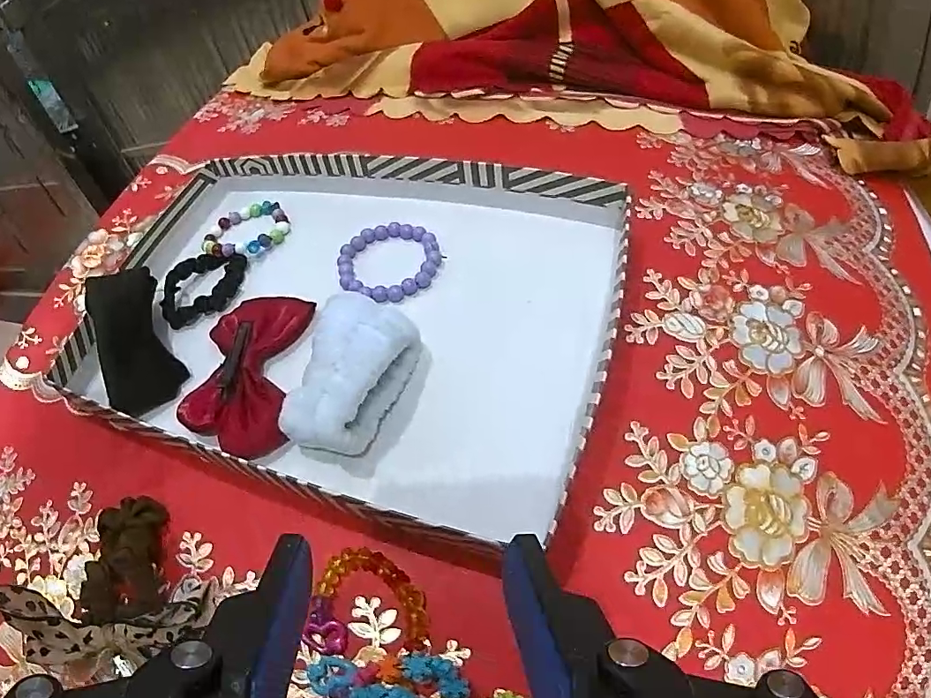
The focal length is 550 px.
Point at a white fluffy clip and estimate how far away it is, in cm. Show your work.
Pixel: (366, 349)
Edges: (325, 449), (380, 304)
Apparent span = √((380 − 325)² + (449 − 304)²) = 155 px
Physical span ≈ 7.8 cm
Depth = focal length × physical span / apparent span = 550 × 7.8 / 155 = 27.7 cm
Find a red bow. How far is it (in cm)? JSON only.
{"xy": [239, 404], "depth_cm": 28.4}
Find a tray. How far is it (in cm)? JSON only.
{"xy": [474, 453], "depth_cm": 26.1}
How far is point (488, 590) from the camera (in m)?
0.230
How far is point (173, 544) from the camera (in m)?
0.272
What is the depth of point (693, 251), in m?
0.300
